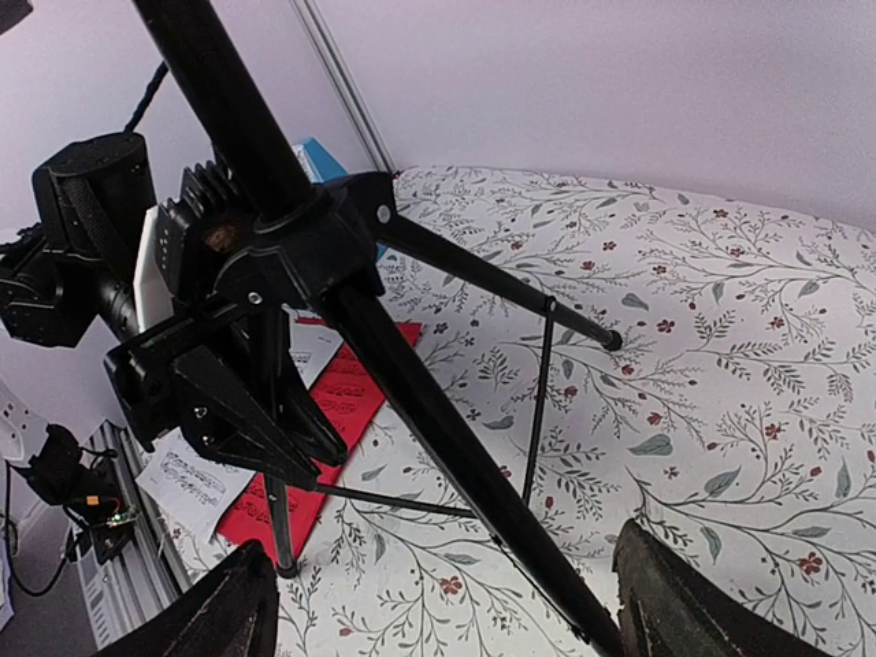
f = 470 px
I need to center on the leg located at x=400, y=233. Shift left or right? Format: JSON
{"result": "left"}
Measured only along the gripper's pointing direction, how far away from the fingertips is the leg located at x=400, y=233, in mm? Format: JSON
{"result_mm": 102}
